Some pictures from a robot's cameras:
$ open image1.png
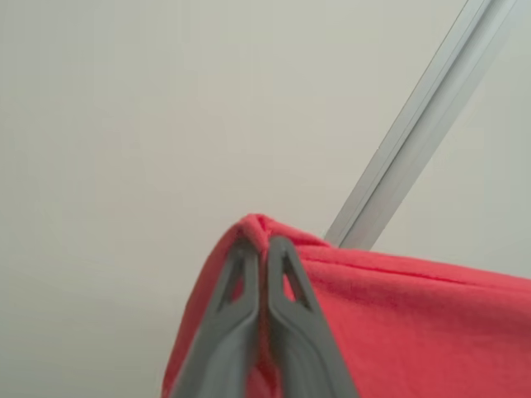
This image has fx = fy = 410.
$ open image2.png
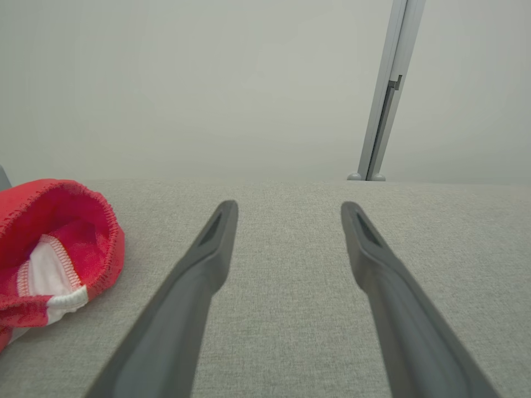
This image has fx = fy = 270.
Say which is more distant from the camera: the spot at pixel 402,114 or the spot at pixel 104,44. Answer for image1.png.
The spot at pixel 402,114.
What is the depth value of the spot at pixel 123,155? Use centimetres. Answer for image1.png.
About 40.2 centimeters.
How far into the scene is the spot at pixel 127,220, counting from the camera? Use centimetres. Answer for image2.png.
About 33.0 centimeters.
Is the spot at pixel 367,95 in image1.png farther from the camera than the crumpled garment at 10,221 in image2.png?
Yep.
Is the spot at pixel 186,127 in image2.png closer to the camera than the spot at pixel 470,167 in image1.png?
Nope.
